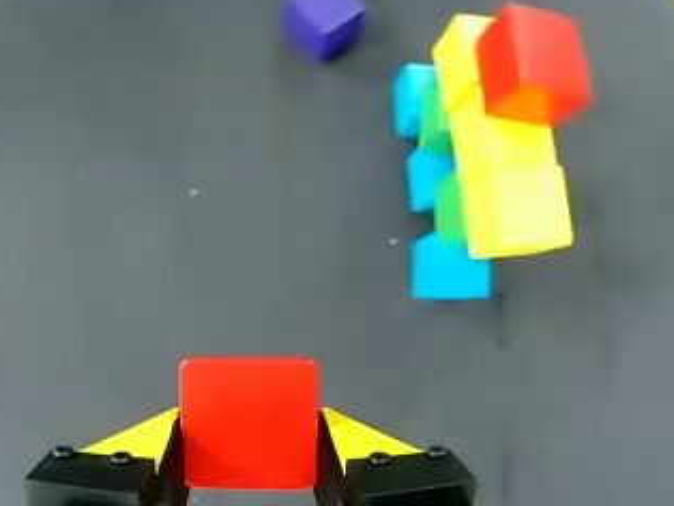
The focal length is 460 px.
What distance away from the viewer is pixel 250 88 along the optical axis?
23.0cm

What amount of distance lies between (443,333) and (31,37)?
0.304 meters

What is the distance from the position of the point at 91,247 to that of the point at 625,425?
1.130ft

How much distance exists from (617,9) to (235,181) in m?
0.336

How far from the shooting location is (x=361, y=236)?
0.230 metres

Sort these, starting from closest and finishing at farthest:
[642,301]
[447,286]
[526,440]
[447,286], [526,440], [642,301]

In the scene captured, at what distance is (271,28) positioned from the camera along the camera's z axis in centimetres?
23.6

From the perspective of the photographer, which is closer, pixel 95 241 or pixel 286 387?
pixel 286 387

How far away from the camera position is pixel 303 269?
22.4 cm

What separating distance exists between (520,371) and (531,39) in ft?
0.583

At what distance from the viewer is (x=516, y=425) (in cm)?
23.1

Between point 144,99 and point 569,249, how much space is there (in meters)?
0.258

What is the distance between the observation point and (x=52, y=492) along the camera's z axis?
5.9cm

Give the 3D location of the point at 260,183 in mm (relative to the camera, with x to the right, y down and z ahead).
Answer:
(-38, -35, 225)

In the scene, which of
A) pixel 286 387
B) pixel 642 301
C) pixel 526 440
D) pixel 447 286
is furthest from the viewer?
pixel 642 301

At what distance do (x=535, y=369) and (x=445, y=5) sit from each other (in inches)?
8.92

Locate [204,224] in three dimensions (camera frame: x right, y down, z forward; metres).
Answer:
(-0.065, -0.015, 0.219)

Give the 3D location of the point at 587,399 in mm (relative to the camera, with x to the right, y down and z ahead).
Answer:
(157, 89, 240)

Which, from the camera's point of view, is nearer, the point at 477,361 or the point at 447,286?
the point at 447,286

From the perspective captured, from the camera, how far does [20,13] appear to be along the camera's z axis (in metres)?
0.216

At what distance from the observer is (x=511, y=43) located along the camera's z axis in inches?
4.95

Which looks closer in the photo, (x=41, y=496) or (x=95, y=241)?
(x=41, y=496)

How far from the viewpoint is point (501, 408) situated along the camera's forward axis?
0.231m
